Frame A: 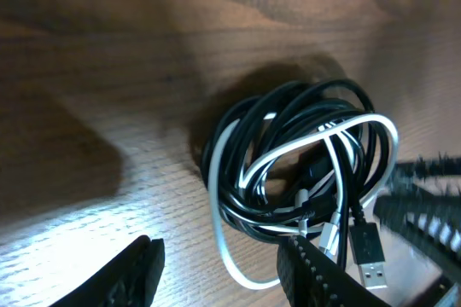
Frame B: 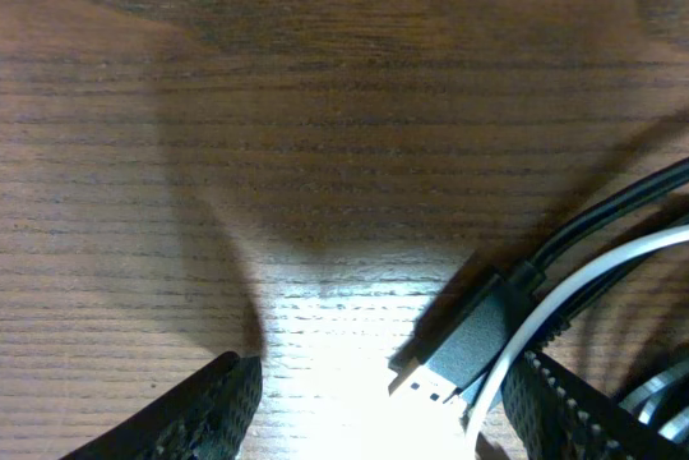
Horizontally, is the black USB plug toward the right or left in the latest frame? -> Right.
